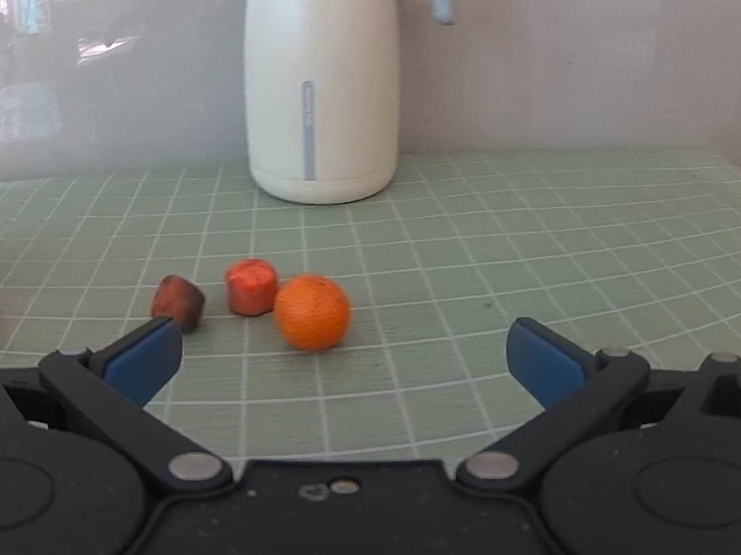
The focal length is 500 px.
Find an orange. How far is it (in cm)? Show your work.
Position in the image: (310, 304)
Edge pixels: (273, 312), (349, 312)
Apparent size = 349 − 273 = 76 px
True size ≈ 3.8 cm
Depth = focal length × true size / apparent size = 500 × 3.8 / 76 = 25.0 cm
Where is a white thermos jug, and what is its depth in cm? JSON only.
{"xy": [321, 17], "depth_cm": 34.9}
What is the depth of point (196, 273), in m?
0.321
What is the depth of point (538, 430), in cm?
6.4
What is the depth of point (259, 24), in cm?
36.7
